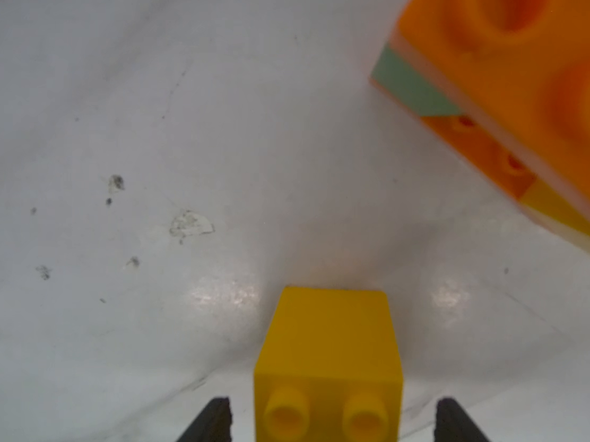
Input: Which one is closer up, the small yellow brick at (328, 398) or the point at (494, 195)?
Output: small yellow brick at (328, 398)
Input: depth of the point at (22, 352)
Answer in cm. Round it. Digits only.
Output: 13
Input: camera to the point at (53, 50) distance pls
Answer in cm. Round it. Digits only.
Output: 10
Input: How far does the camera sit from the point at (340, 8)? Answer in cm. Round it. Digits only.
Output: 9
